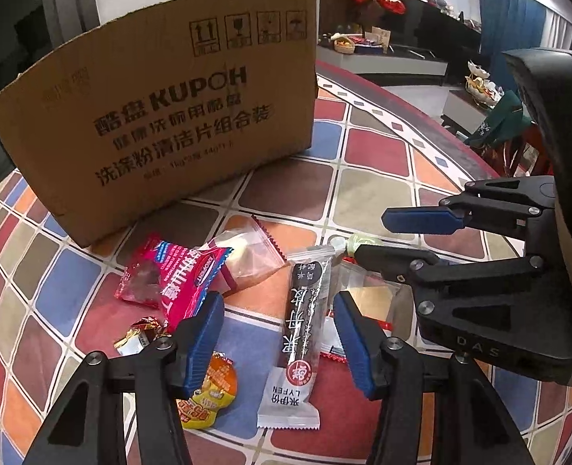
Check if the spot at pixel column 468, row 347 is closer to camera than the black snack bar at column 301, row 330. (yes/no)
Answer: Yes.
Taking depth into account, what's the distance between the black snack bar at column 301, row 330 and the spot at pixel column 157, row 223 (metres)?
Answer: ~0.138 metres.
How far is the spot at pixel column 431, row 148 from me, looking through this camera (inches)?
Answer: ~9.8 inches.
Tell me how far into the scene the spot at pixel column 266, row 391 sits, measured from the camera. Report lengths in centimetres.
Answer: ~11.2 centimetres.
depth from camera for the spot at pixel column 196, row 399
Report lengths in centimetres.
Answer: ~9.6 centimetres.
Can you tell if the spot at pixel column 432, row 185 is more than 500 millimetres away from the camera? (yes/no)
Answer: No.
